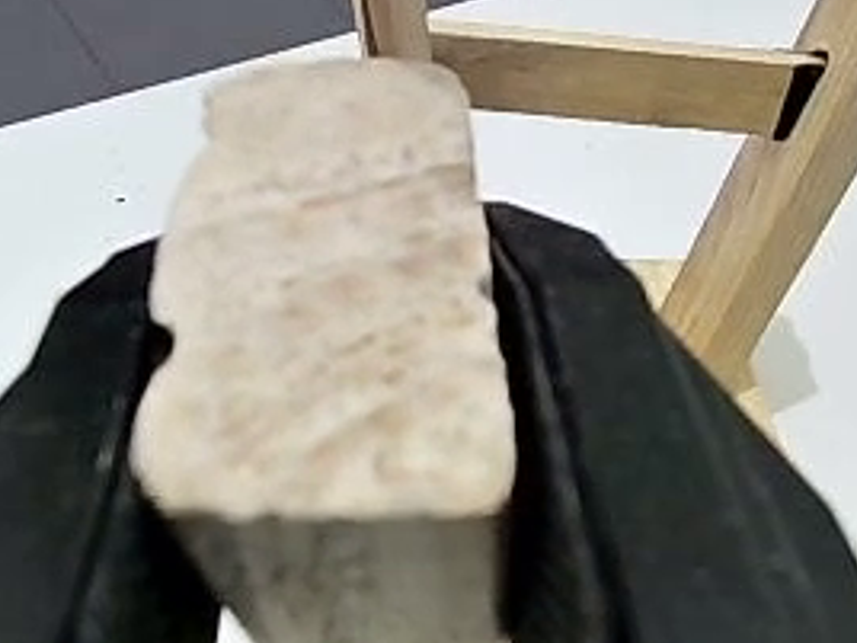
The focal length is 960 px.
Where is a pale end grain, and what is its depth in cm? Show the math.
Location: (318, 343)
Edges: (151, 289), (487, 289)
Apparent size = 487 - 151 = 336 px
Physical size ~ 2.4 cm
Depth = focal length * physical size / apparent size = 960 * 2.4 / 336 = 6.9 cm
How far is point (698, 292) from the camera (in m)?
0.31
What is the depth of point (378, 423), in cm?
6.0
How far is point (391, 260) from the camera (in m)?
0.07
